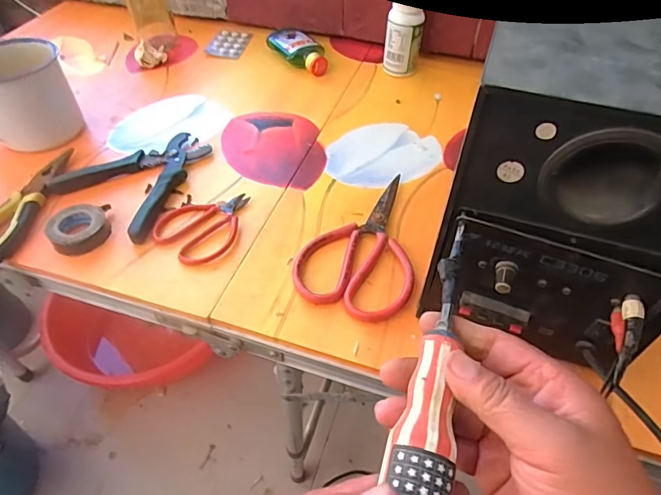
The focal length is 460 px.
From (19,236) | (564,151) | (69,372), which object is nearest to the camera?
(564,151)

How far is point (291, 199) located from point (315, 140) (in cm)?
10.6

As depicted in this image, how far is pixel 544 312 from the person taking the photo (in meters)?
0.340

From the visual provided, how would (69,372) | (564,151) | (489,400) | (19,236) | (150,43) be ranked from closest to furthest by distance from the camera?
(489,400)
(564,151)
(19,236)
(150,43)
(69,372)

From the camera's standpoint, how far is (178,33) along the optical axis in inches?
28.95

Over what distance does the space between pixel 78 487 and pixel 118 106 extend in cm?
67.2

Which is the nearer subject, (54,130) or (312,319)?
(312,319)

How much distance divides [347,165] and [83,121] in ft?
1.125

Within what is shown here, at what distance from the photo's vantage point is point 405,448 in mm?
219

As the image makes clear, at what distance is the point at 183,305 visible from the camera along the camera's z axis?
1.368 ft

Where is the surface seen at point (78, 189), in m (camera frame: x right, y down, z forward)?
(-0.279, -0.065, 0.513)

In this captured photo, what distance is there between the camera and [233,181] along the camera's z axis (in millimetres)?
524

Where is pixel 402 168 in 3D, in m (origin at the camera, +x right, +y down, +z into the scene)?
(0.084, -0.092, 0.543)

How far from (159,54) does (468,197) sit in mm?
572

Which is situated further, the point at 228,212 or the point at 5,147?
the point at 5,147

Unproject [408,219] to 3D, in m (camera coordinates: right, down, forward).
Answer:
(0.082, -0.029, 0.492)

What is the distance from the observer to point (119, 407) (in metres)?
0.911

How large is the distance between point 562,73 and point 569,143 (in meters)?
0.038

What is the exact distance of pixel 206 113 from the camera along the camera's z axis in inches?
24.41

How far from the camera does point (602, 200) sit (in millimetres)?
285

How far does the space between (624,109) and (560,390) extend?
0.142 meters

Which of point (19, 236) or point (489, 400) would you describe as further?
point (19, 236)

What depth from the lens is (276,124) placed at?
596 mm
